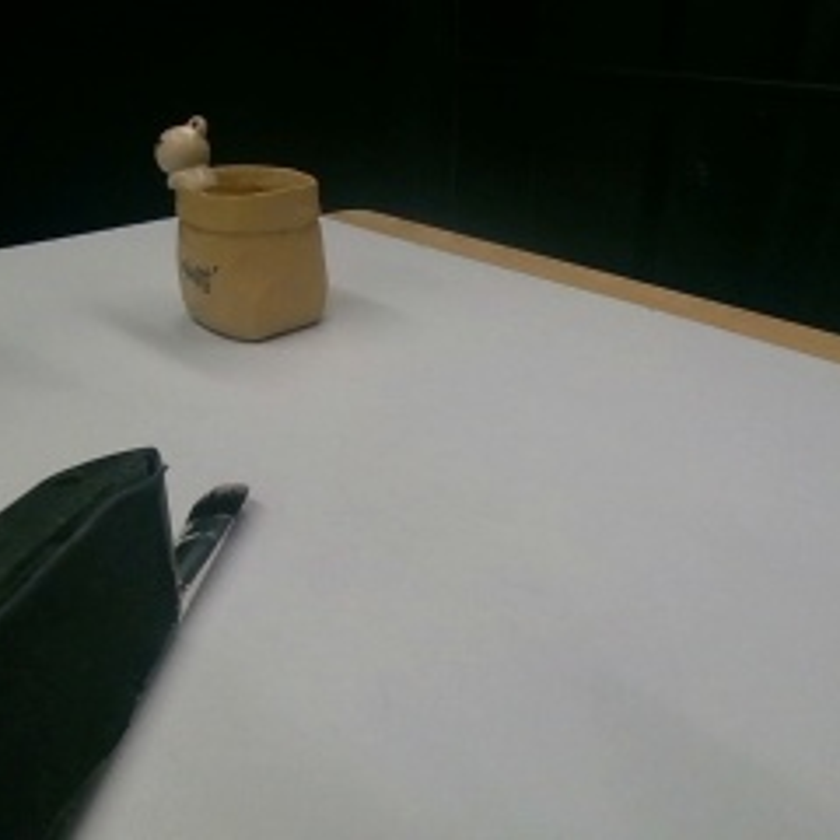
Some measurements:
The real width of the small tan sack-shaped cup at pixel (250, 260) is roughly 7 centimeters.
